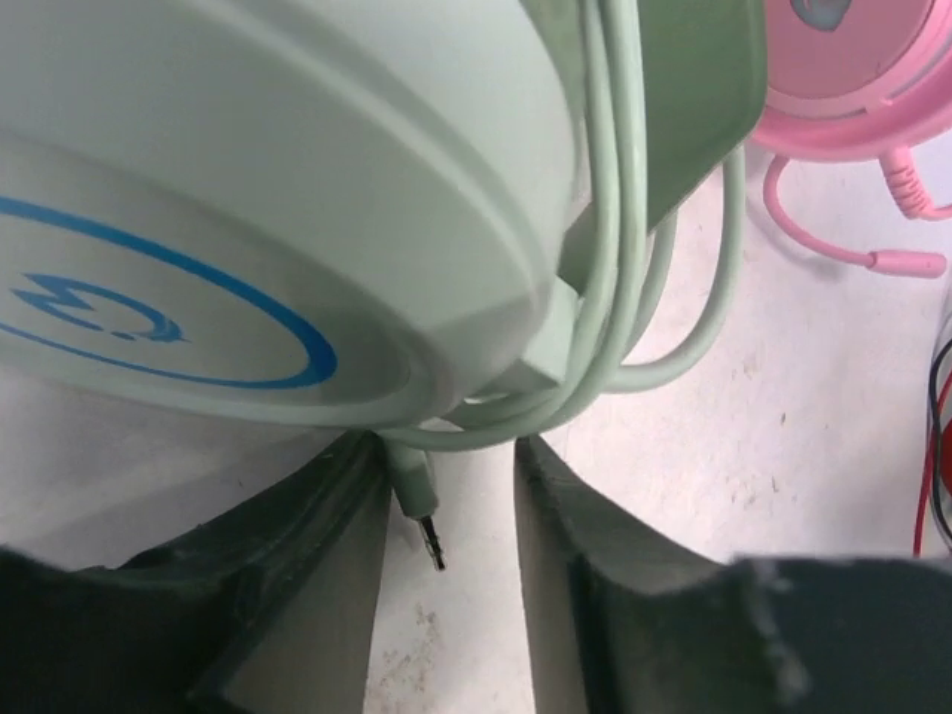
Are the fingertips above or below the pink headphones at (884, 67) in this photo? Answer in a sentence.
The fingertips appear below the pink headphones at (884, 67) in the photo.
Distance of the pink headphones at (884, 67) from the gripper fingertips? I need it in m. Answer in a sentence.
The distance separating the pink headphones at (884, 67) from the fingertips is 0.163m.
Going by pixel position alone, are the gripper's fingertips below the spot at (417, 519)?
No.
